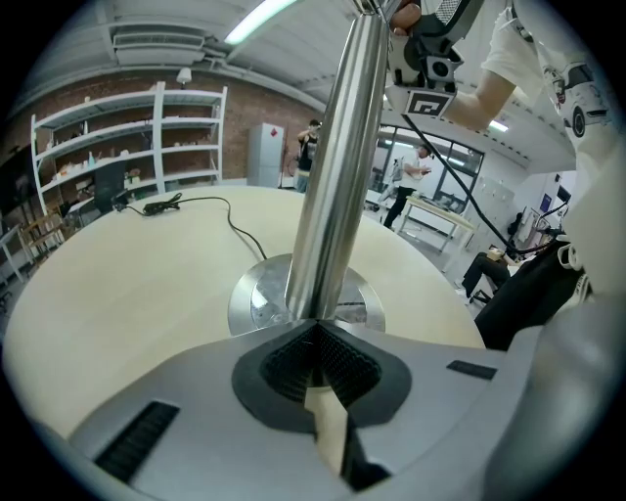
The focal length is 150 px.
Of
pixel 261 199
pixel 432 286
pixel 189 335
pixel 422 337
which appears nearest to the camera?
pixel 189 335

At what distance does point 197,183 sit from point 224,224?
10.276 ft

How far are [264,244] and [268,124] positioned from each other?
10.491 ft

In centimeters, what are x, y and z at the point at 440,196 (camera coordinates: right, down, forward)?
(353.1, -147.8, 332.6)

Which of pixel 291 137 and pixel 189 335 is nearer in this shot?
pixel 189 335

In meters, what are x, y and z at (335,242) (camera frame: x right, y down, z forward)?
(0.012, -0.004, 0.090)

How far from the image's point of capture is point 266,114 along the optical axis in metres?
2.53

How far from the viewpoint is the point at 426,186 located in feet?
11.42

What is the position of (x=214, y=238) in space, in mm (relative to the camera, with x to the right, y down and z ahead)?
(-177, -17, 228)

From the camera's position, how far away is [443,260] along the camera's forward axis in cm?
214.0

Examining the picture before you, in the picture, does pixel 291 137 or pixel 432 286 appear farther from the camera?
pixel 291 137

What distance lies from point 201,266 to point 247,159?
3540mm

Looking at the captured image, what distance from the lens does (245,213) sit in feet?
1.12

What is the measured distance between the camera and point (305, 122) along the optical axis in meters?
3.38

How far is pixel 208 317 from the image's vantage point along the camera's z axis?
4.54 inches

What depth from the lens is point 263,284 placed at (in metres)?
0.13

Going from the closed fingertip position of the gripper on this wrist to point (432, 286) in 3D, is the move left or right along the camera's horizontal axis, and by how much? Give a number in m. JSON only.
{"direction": "right", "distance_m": 0.202}

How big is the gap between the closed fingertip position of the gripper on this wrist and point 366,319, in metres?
0.04

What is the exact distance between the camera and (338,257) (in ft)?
0.31

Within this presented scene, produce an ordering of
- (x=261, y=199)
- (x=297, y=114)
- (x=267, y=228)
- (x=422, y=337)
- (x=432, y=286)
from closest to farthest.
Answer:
(x=422, y=337), (x=432, y=286), (x=267, y=228), (x=261, y=199), (x=297, y=114)

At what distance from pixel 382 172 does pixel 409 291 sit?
5.15 meters

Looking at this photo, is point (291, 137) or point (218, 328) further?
point (291, 137)

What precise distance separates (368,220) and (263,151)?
9.841 ft

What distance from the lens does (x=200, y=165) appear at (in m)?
2.13

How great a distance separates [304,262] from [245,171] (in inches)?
145.74

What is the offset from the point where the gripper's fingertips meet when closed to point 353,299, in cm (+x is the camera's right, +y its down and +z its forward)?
(3.0, 0.0, 3.3)

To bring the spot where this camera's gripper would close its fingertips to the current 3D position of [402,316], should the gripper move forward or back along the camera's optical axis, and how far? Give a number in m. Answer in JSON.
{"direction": "forward", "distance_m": 0.050}
